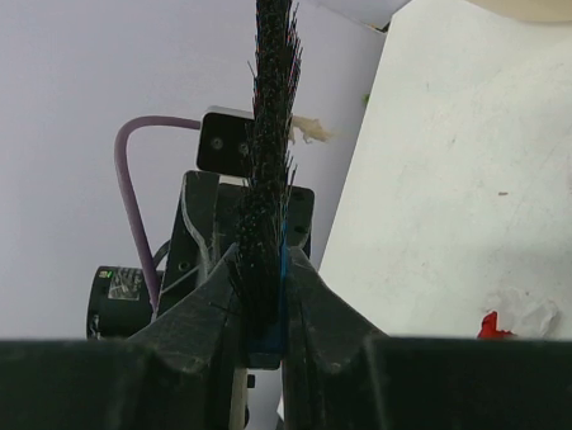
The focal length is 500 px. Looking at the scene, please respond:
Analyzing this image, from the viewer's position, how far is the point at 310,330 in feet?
0.279

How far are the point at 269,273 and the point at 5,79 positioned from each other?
784mm

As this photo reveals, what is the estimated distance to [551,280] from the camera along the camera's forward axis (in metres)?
0.380

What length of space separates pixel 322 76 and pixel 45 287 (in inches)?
22.88

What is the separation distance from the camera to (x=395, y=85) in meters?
0.775

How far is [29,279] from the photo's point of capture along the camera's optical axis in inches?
29.24

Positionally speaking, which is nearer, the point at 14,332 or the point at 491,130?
the point at 491,130

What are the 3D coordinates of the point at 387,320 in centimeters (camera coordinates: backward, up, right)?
(-58.3, -12.1, 11.7)

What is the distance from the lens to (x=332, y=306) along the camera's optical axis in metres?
0.097

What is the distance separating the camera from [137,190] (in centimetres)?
79.6

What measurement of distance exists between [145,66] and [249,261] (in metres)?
0.766

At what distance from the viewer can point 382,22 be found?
2.991 ft

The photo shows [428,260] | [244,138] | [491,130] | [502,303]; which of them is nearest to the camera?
[244,138]

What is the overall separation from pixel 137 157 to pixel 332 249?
346 millimetres

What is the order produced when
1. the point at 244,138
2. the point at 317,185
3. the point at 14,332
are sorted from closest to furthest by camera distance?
the point at 244,138 < the point at 14,332 < the point at 317,185

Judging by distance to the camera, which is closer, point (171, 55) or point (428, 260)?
point (428, 260)

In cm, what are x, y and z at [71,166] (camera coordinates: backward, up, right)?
(-76.5, 7.5, -33.3)

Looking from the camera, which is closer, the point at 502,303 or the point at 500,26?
the point at 502,303

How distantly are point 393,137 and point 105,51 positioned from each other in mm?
475

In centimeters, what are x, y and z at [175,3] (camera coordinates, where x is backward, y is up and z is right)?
(-82.0, 35.7, -18.6)

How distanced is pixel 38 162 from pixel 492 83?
0.642 m

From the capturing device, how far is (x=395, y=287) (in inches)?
23.25

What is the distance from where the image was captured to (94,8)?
780 millimetres
